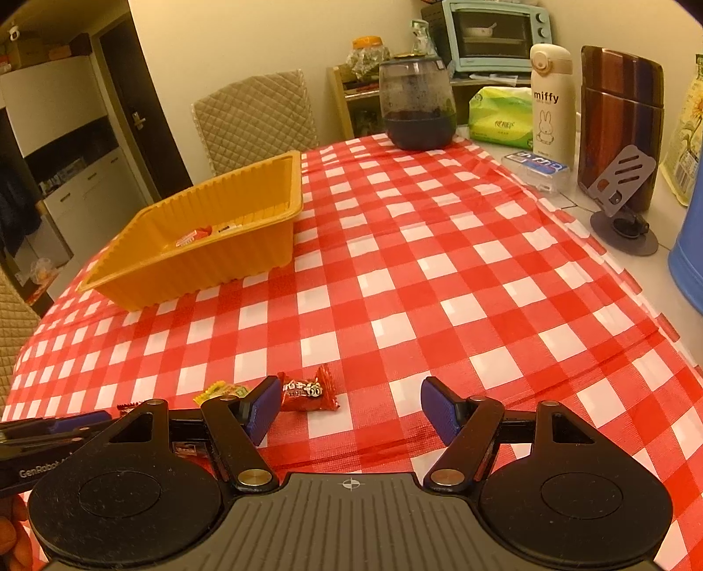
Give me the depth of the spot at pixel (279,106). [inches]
40.2
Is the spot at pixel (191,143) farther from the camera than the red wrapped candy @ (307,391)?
yes
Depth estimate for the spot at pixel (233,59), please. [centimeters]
102.8
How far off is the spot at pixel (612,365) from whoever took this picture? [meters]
0.169
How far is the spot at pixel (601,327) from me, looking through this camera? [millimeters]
193
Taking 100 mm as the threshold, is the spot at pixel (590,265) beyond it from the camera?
yes
